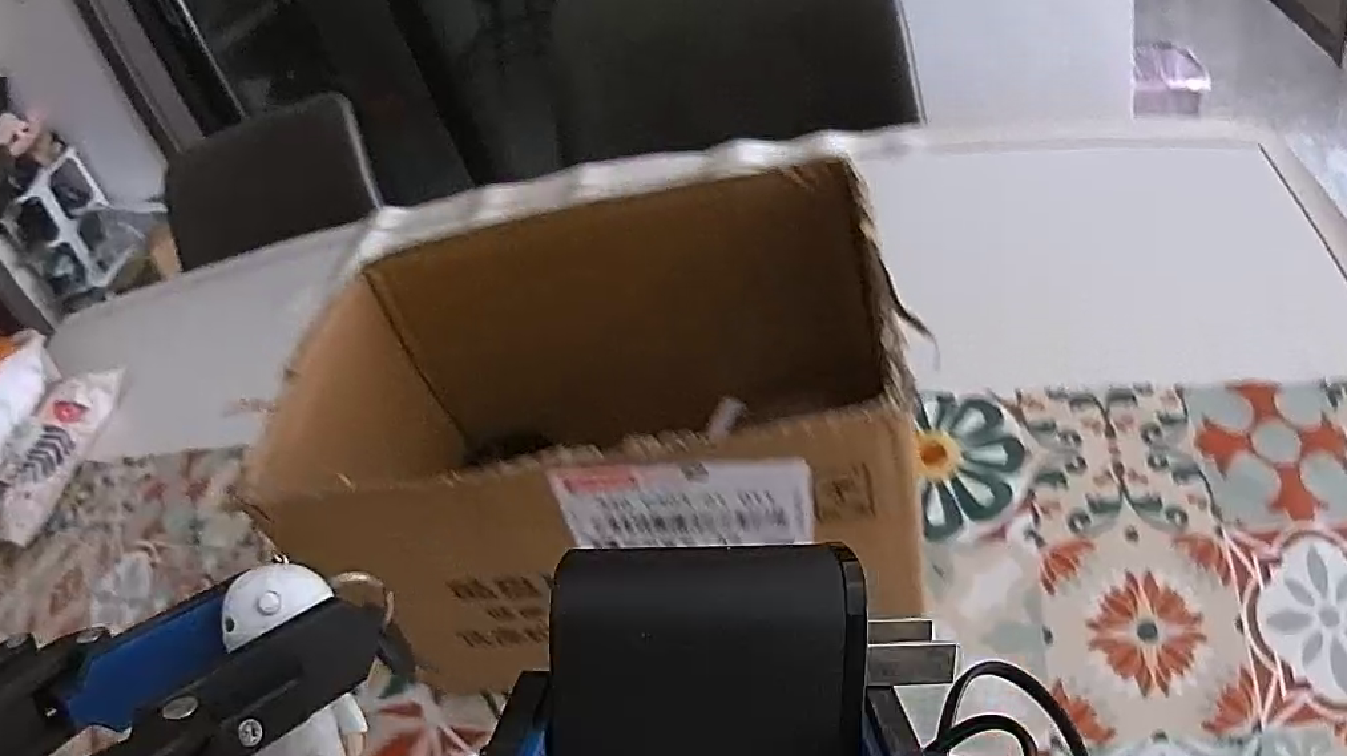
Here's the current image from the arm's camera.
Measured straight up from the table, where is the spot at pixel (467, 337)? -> 9.7 centimetres
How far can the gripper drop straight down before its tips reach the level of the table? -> 19.7 centimetres
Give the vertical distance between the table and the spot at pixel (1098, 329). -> 0.0 centimetres
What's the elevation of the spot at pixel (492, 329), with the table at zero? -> 9.9 centimetres
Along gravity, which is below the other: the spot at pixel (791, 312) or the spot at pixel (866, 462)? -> The spot at pixel (791, 312)
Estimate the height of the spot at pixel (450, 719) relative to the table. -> 0.0 centimetres
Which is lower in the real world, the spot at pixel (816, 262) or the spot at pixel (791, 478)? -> The spot at pixel (816, 262)
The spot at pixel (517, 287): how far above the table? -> 11.9 centimetres
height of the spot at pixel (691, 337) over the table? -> 7.4 centimetres
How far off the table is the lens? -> 31.7 centimetres
